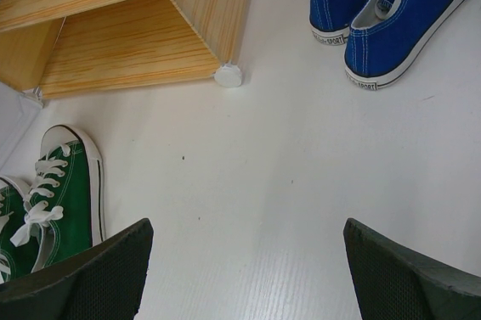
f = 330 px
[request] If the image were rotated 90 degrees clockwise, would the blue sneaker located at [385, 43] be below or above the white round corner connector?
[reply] Below.
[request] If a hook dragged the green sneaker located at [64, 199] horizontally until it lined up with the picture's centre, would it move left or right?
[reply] Right.
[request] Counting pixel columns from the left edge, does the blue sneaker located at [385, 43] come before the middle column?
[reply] No.
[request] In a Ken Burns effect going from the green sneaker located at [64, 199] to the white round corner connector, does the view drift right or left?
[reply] Right.
